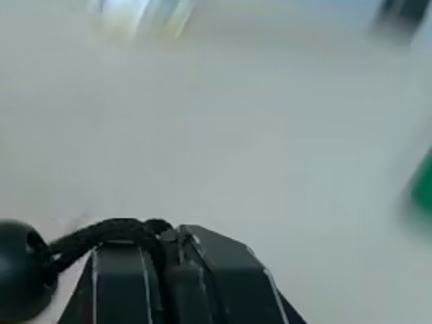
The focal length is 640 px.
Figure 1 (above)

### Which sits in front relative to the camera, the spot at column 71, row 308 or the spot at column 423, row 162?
The spot at column 71, row 308

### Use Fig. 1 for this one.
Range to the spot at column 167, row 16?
Around 42.5 cm

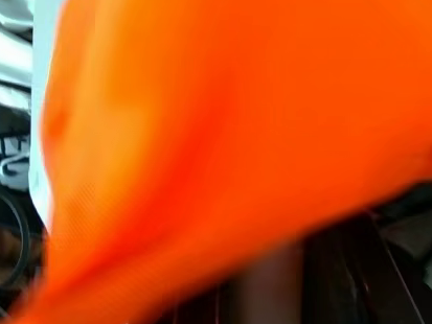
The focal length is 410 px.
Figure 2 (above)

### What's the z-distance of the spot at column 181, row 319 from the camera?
Around 6.0 cm

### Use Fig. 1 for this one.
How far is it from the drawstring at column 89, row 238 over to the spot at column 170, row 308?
Around 2.5 cm

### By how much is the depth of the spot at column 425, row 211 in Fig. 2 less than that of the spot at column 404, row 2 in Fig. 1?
65.4 cm

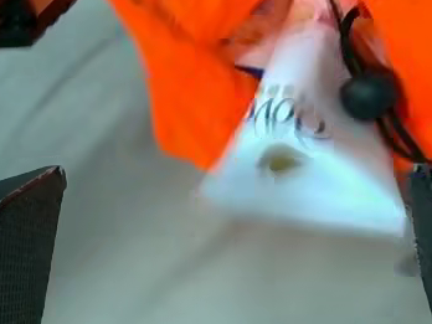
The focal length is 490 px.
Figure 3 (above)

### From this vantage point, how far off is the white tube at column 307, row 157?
Around 12.7 cm

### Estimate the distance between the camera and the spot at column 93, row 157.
Around 21.5 cm

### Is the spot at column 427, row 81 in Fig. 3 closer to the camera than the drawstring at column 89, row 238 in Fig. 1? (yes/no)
No

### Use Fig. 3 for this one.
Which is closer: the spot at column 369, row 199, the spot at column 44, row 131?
The spot at column 369, row 199

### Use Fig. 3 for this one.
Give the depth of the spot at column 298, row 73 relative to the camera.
Around 13.0 cm

